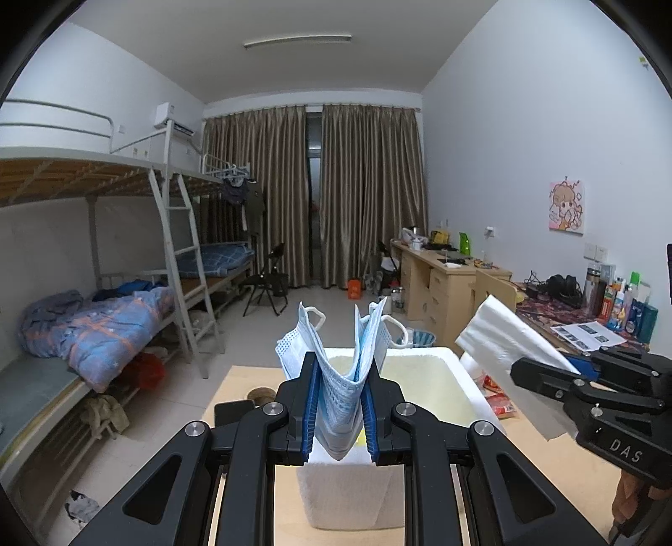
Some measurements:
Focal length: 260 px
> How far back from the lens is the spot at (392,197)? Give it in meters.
From the viewpoint of this photo, the spot at (392,197) is 3.373 meters away.
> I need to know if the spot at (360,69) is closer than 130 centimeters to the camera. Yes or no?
No.
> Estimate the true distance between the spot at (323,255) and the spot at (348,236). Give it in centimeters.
Going straight from the spot at (323,255) to the spot at (348,236) covers 44.7 centimeters.
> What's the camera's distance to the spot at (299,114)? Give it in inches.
The camera is separated from the spot at (299,114) by 119.3 inches.
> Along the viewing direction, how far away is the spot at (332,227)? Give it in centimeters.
Relative to the camera, the spot at (332,227) sits at a depth of 346.6 centimeters.
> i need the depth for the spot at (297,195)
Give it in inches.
The range from the camera to the spot at (297,195) is 132.5 inches.
